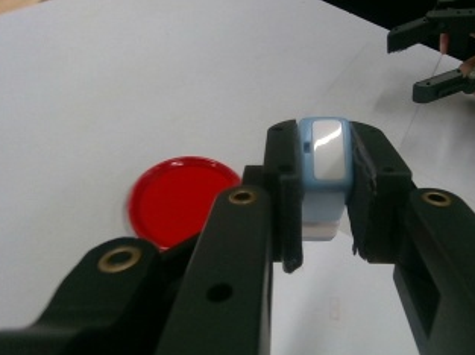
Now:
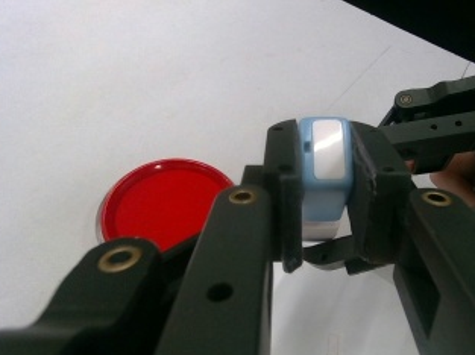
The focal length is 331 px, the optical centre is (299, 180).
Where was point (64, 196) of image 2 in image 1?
[90, 194]
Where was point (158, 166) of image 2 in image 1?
[174, 163]
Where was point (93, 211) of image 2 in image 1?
[118, 205]
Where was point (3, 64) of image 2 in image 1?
[15, 76]
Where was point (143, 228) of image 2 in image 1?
[166, 217]
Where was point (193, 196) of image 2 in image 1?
[206, 188]
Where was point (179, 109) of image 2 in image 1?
[183, 112]
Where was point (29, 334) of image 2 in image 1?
on the gripper
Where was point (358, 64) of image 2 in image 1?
[341, 62]
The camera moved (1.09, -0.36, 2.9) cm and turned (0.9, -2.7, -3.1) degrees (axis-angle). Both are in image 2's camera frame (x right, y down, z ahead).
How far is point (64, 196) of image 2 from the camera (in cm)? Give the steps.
Match in image 1: (90, 194)
Lens distortion: small
With the camera's turn undone = (90, 194) rotated by (-0.9, 2.7, 3.1) degrees = (111, 188)
Disparity in x = 111 - 64 = 47 px
Pixels from centre = 111 - 299 = -188 px
Depth = (focal length × move right - pixels from centre × move ahead) / disparity = (331 × 1.09 - (-188) × 2.9) / 47 = (360.79 - (-545.2)) / 47 = 905.99 / 47 = 19.3 cm
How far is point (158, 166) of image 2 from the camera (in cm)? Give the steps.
Match in image 1: (174, 163)
Lens distortion: small
With the camera's turn undone = (174, 163) rotated by (-0.9, 2.7, 3.1) degrees = (193, 162)
Disparity in x = 193 - 158 = 35 px
Pixels from centre = 193 - 299 = -106 px
Depth = (focal length × move right - pixels from centre × move ahead) / disparity = (331 × 1.09 - (-106) × 2.9) / 35 = (360.79 - (-307.4)) / 35 = 668.19 / 35 = 19.1 cm
